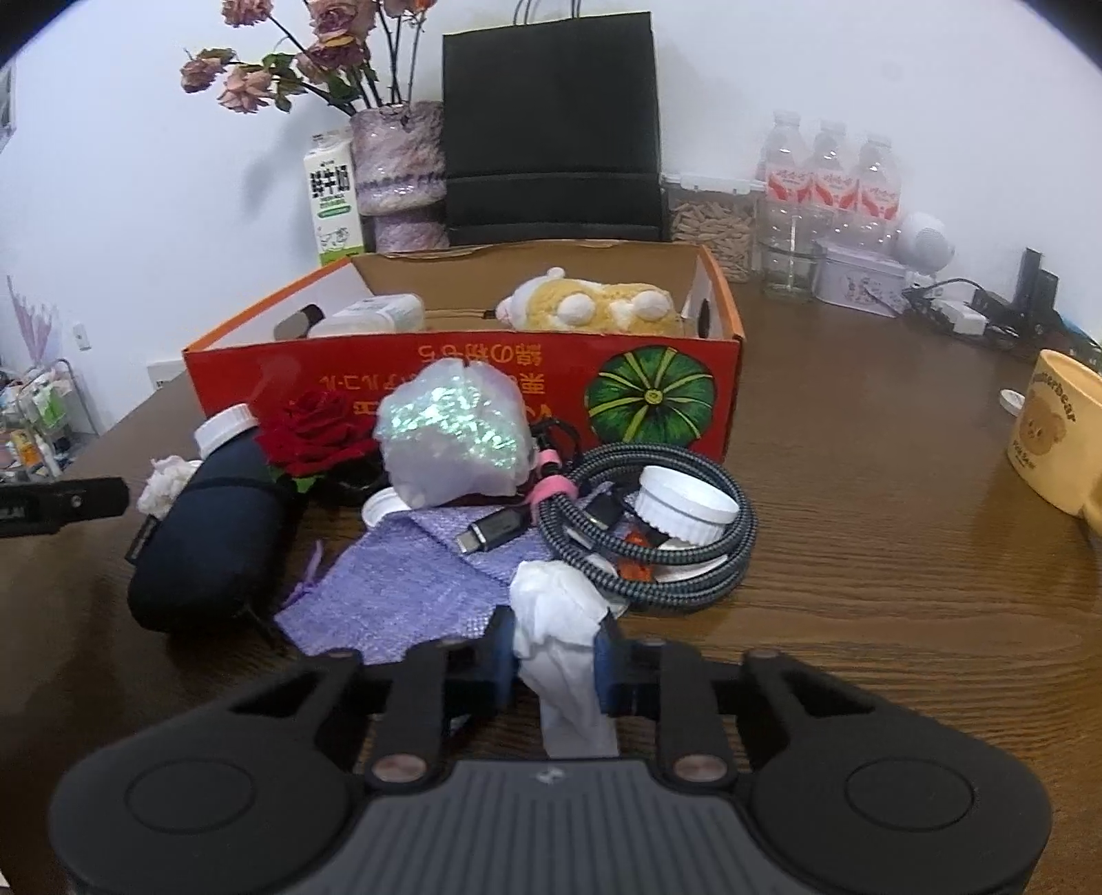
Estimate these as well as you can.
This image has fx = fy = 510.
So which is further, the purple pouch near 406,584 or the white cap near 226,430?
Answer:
the white cap
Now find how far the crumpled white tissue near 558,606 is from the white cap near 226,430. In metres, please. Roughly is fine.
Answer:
approx. 0.22 m
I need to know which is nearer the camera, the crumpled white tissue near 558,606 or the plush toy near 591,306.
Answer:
the crumpled white tissue
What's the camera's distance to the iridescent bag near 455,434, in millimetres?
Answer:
approx. 181 mm
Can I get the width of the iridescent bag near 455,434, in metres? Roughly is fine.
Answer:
approx. 0.06 m
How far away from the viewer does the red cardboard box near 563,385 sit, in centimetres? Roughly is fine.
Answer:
approx. 23 cm
